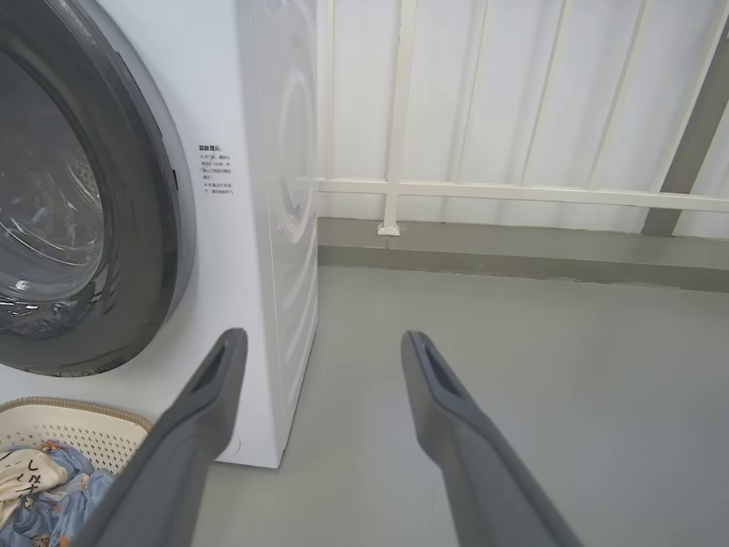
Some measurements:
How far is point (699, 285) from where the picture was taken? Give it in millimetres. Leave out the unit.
1166
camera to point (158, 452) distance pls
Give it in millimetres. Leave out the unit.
60
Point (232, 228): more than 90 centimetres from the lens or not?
No.
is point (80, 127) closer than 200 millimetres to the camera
No.
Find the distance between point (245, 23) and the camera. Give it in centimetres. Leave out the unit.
30.9
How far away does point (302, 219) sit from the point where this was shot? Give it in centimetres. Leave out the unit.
58.9
